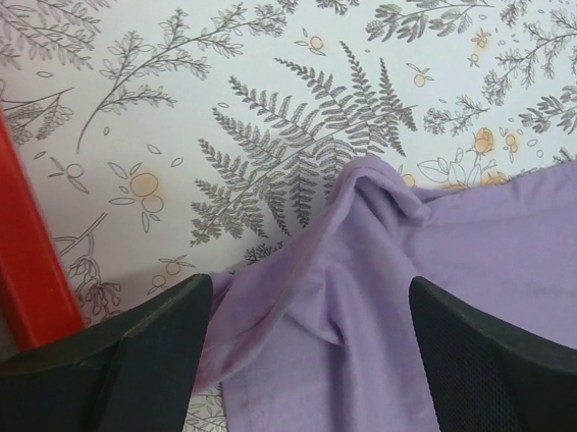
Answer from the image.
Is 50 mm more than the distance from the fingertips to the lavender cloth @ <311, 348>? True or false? false
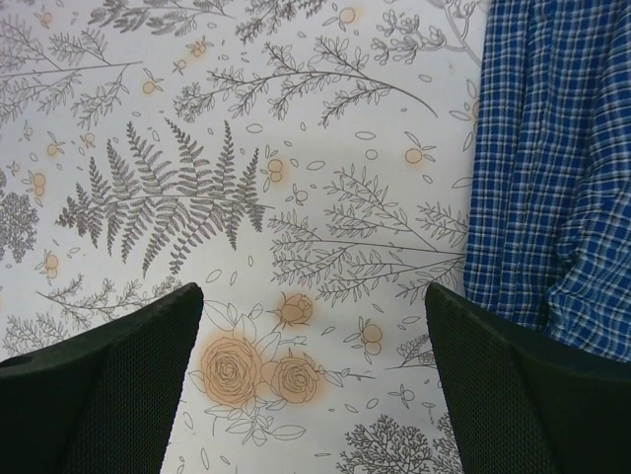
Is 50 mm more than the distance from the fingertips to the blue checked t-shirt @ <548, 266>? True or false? false
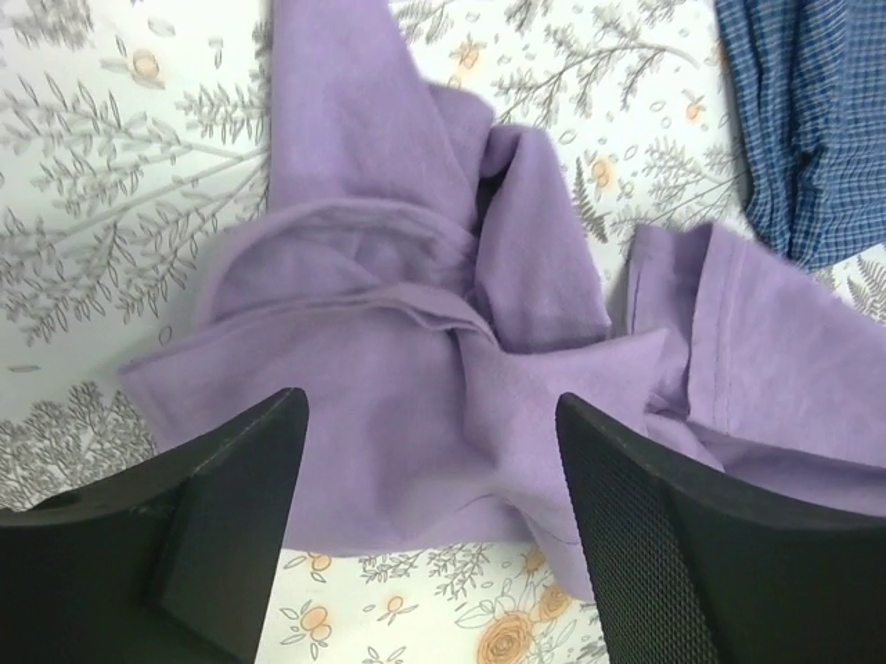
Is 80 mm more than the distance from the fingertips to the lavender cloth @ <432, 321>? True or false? true
